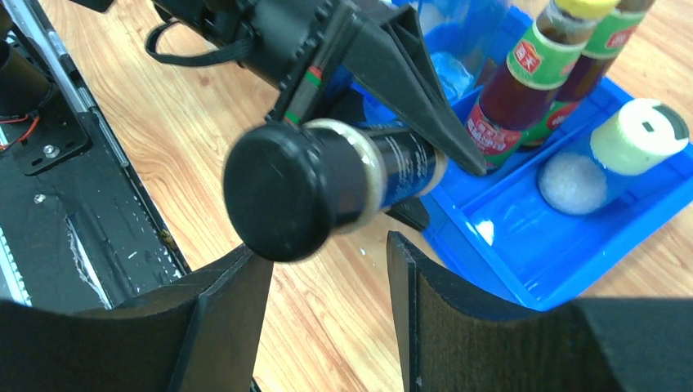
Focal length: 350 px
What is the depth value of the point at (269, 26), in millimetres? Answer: 171 mm
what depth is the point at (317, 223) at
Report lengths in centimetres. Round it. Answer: 10 cm
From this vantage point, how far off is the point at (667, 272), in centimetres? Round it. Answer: 32 cm
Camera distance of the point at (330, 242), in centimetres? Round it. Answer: 33 cm
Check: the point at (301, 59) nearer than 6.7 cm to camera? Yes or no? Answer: no
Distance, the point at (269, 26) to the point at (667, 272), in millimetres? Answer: 393 mm
